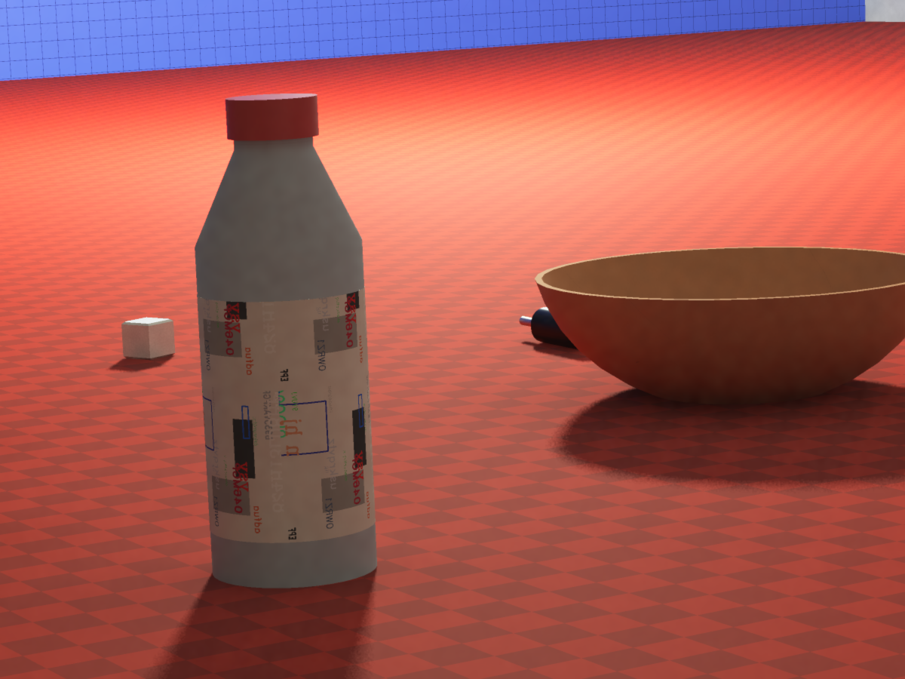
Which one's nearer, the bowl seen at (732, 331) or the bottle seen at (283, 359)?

the bottle

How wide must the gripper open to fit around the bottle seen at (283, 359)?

2.1 in

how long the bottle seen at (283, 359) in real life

6.3 in

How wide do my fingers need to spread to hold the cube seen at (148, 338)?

1.0 in

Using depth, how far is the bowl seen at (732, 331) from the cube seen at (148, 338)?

14.1 in

